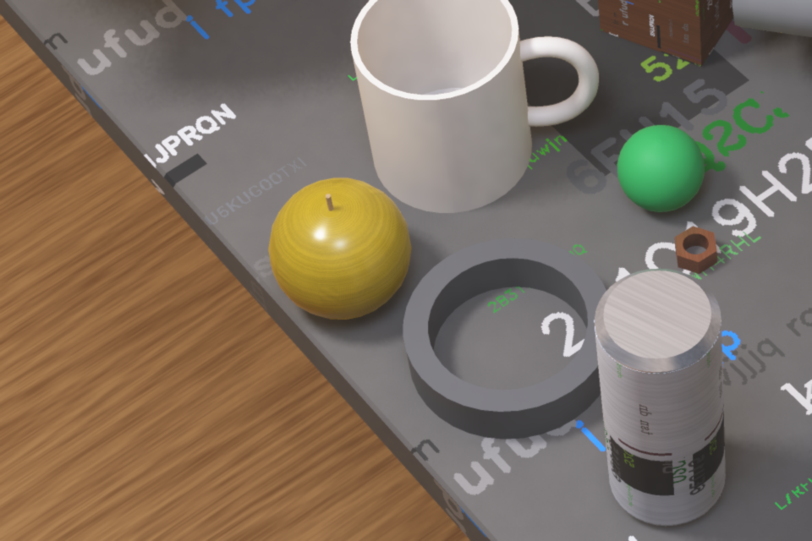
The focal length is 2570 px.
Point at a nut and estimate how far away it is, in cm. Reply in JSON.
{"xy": [692, 240], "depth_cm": 125.5}
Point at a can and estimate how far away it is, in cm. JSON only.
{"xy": [662, 395], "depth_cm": 107.6}
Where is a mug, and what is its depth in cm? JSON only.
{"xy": [467, 124], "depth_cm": 123.5}
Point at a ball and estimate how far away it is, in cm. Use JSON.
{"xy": [661, 168], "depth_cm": 124.1}
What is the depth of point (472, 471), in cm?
119.7
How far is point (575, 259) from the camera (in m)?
1.232
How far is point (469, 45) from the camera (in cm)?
130.0
